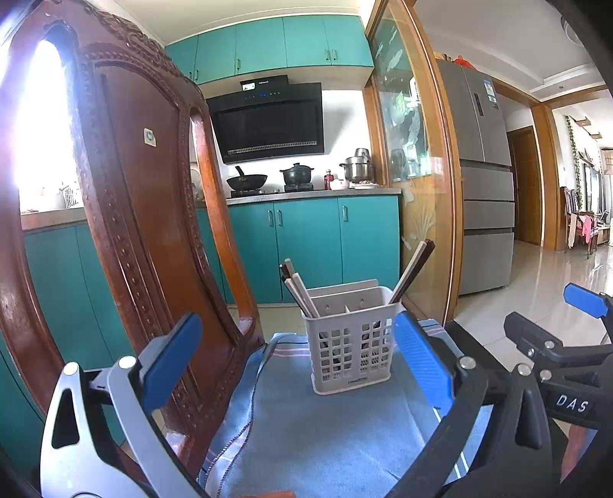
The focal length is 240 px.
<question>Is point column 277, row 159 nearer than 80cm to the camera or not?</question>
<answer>No.</answer>
